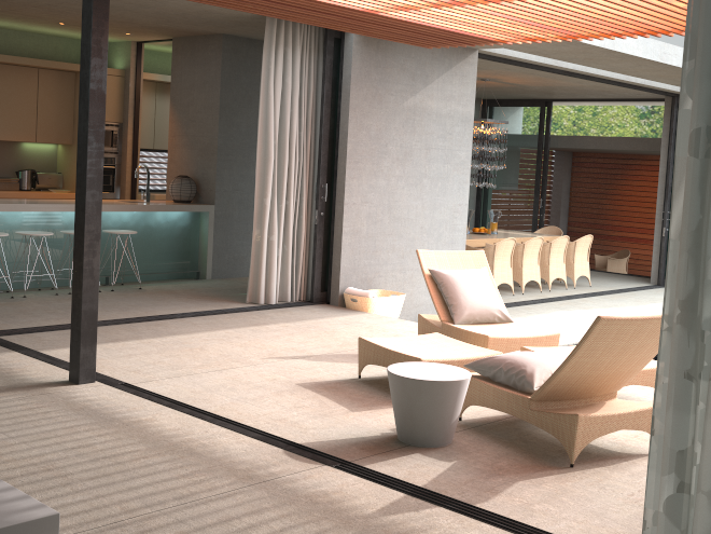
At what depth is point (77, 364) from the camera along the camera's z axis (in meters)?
6.13

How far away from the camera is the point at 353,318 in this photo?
9400 mm

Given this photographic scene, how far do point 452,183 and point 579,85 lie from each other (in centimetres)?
514

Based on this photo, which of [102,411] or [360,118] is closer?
[102,411]

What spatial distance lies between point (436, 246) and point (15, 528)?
8355mm

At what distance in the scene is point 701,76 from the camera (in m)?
3.10

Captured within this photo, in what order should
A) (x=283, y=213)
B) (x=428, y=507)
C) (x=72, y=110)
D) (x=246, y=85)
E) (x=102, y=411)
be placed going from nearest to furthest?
1. (x=428, y=507)
2. (x=102, y=411)
3. (x=283, y=213)
4. (x=246, y=85)
5. (x=72, y=110)

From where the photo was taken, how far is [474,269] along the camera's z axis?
8.26m

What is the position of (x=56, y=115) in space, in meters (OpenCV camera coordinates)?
(-3.88, -1.96, 12.28)

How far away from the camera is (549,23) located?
798cm

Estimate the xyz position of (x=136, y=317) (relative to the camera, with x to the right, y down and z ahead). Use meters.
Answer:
(-1.98, 0.46, 8.64)

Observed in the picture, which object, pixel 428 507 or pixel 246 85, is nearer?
pixel 428 507

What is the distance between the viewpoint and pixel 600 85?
15170 mm

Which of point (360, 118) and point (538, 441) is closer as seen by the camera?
point (538, 441)

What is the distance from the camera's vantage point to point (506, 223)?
1938 centimetres

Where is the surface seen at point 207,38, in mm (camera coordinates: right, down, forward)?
(-1798, -2774, 11455)

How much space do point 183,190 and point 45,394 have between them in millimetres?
5852

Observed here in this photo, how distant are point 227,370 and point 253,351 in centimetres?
74

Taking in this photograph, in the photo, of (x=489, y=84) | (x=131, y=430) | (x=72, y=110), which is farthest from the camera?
(x=489, y=84)

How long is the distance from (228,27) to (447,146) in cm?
287

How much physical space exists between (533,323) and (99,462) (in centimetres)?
780

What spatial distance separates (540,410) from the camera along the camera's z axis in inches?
208

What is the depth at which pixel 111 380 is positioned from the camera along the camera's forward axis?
6280 millimetres
